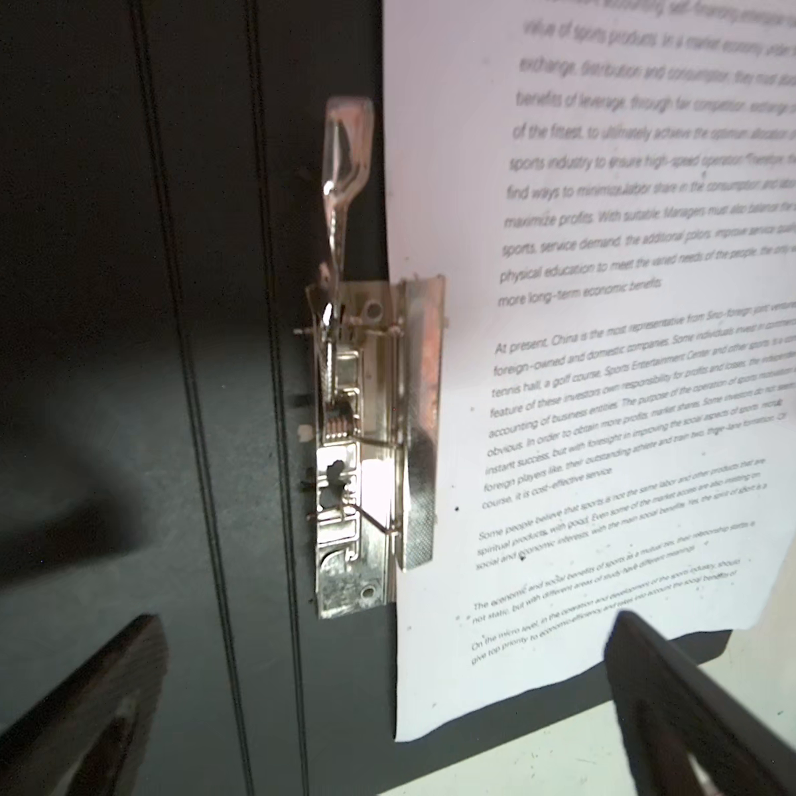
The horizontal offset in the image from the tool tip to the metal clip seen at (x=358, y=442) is 4 mm left.
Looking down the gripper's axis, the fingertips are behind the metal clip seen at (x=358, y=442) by 36 mm.
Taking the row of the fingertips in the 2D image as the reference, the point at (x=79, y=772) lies below it.
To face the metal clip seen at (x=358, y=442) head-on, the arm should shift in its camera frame up.
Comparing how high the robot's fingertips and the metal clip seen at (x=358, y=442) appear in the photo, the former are lower.
